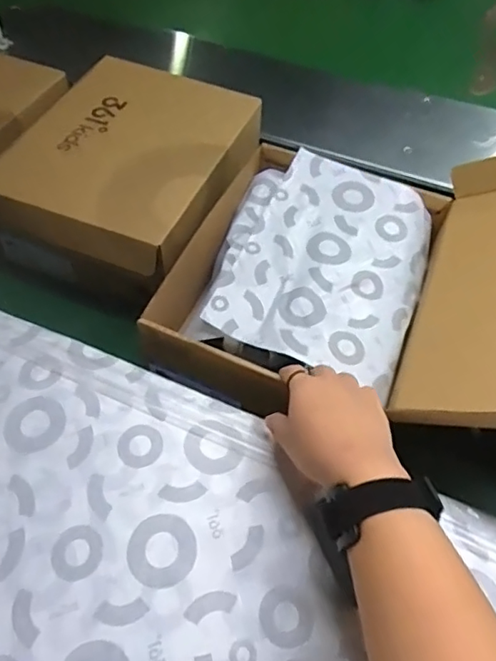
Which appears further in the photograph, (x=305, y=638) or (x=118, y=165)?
(x=118, y=165)

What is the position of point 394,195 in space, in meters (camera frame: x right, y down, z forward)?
(0.164, -0.152, 0.615)

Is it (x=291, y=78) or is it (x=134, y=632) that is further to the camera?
(x=291, y=78)

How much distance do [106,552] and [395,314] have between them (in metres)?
0.340

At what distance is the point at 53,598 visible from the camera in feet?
1.223

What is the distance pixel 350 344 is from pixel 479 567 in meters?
0.199

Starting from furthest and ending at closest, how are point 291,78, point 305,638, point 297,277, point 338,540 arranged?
point 291,78, point 297,277, point 305,638, point 338,540

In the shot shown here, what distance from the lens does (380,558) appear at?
0.316 metres

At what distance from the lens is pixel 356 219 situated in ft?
1.962

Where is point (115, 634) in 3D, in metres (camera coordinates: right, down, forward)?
(-0.085, 0.193, 0.366)

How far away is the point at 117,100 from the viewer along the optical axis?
2.110 feet

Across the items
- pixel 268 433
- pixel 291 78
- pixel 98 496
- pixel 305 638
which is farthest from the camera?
pixel 291 78

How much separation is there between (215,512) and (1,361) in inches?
8.59

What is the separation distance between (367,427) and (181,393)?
0.175 meters

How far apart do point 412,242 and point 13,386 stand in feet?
1.399

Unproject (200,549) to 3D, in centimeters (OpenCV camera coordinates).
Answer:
(-3.4, 15.3, 40.0)

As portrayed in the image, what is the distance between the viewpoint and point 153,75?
667mm

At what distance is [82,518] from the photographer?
0.402 metres

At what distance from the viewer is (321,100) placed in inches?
37.32

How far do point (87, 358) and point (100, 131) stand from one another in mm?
300

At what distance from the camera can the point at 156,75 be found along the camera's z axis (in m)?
0.665

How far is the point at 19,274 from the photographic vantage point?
638mm
